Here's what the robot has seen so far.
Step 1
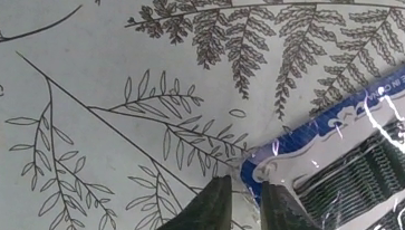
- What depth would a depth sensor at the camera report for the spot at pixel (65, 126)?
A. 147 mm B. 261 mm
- A
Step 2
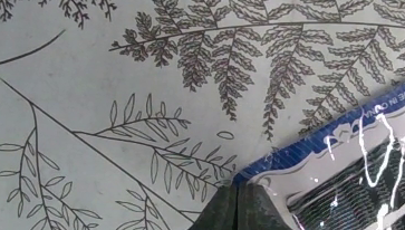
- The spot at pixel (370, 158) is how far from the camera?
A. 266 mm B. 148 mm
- B
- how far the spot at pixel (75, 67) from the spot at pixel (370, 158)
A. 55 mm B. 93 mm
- B
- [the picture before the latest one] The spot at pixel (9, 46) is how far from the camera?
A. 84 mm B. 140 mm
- B
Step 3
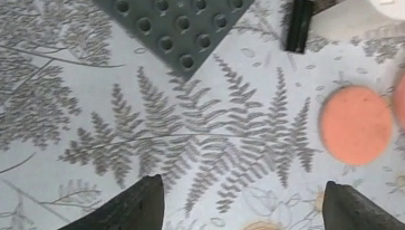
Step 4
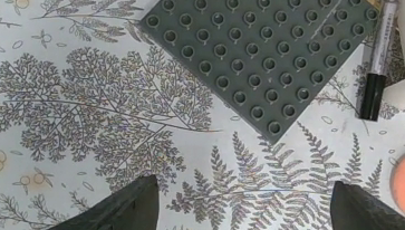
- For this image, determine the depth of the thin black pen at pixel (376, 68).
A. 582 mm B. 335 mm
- B
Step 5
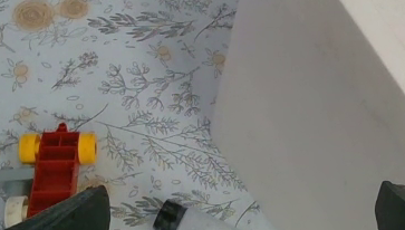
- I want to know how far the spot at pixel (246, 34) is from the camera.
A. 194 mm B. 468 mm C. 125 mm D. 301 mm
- D
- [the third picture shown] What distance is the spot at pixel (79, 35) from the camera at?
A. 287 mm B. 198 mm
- A
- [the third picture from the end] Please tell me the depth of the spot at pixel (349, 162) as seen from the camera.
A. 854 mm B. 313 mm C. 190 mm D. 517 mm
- B
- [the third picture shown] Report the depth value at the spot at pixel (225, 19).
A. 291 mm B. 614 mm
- A
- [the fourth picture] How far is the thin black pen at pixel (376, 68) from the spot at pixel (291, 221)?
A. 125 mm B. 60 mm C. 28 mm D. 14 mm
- A
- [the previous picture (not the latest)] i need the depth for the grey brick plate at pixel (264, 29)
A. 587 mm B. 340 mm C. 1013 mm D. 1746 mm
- B
